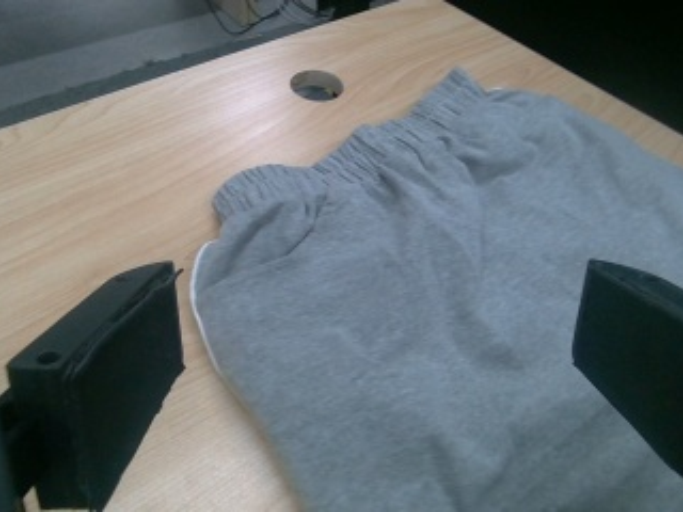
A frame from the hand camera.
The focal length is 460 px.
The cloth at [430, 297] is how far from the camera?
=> Approx. 26.8 cm
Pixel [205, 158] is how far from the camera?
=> Approx. 35.1 cm
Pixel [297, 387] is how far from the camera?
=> Approx. 23.7 cm
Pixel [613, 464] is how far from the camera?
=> Approx. 24.2 cm
